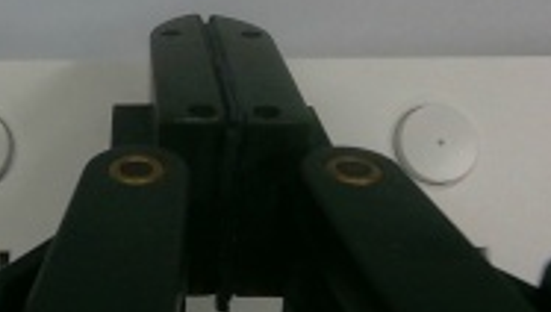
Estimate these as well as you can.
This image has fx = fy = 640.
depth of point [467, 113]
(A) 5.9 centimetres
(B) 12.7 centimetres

B

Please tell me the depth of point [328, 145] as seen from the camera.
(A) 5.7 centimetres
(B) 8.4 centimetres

B

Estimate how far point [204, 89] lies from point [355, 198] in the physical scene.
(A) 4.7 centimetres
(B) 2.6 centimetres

B

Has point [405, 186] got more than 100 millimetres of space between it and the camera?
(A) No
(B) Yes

A

